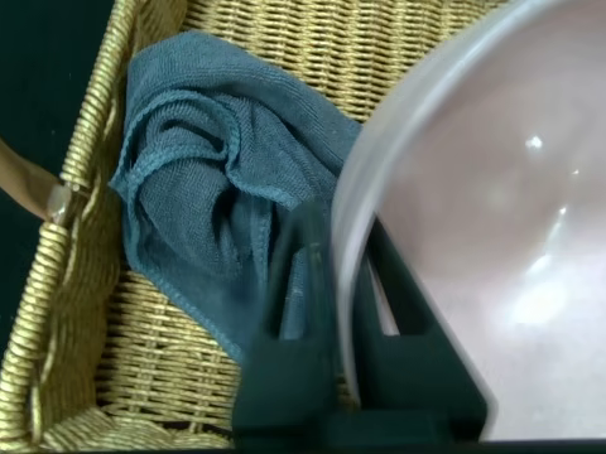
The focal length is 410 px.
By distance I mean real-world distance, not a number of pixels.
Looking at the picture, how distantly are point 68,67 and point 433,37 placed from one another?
0.728 ft

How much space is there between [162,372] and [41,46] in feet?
0.655

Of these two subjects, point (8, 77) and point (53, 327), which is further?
point (8, 77)

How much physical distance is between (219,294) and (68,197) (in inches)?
3.02

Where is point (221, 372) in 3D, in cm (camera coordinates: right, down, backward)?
(-4.1, 7.3, -20.2)

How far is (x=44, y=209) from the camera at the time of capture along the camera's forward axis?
148 millimetres

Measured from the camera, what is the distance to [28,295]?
14.3cm

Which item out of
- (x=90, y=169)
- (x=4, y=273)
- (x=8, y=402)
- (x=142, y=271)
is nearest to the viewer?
(x=8, y=402)

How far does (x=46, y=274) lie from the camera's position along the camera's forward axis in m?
0.146

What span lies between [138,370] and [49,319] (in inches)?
2.46

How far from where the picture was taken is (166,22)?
21.1 cm

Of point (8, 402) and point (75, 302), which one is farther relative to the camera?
point (75, 302)

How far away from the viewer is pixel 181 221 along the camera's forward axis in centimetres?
16.2

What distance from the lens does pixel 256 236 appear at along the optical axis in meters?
0.184

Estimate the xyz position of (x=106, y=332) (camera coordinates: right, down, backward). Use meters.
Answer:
(-0.097, 0.052, -0.200)

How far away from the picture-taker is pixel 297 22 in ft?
0.812

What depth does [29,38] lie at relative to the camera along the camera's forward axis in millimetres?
233

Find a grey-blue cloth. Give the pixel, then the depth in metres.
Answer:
(202, 215), 0.161 metres
